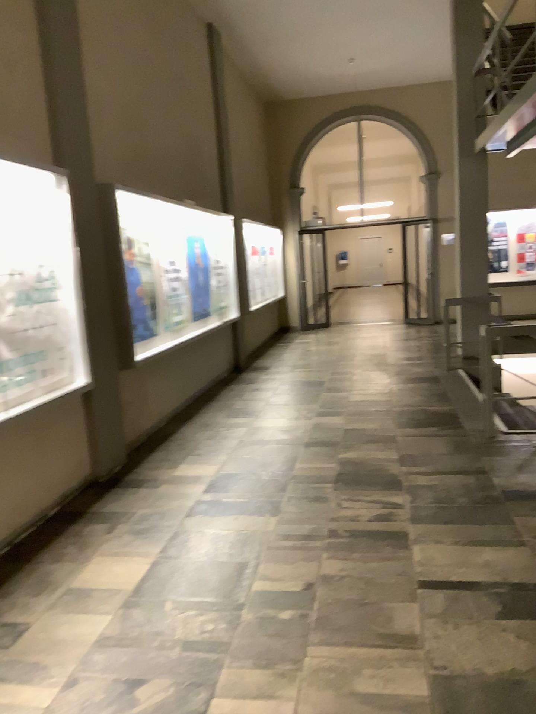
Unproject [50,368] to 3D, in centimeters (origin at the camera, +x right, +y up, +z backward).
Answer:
(-141, -12, -389)

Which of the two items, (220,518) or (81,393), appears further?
(81,393)

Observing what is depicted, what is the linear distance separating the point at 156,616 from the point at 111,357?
90.1 inches

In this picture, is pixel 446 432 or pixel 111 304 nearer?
pixel 111 304

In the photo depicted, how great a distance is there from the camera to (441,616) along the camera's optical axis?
8.19 feet

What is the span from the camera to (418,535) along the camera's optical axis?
3215mm

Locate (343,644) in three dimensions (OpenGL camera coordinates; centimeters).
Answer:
(30, -117, -236)

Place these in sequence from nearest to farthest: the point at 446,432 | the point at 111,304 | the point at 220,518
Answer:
the point at 220,518 → the point at 111,304 → the point at 446,432

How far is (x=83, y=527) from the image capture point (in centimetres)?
368

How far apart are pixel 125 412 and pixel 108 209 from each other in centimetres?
158

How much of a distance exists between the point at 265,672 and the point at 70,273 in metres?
2.88

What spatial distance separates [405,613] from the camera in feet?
8.30

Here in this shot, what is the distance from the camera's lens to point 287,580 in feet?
9.39

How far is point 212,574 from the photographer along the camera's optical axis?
9.75 feet

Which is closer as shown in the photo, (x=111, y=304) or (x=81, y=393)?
(x=81, y=393)

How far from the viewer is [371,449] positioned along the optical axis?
4.66m

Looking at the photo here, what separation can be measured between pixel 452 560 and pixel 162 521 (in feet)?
5.61

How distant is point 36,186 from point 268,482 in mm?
2455

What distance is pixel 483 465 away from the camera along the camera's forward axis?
4.10 m

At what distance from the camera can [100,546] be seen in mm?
3383

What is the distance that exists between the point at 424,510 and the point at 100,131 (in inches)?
140

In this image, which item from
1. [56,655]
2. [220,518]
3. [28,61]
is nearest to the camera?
[56,655]

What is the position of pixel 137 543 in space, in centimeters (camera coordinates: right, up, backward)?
(-73, -110, -337)
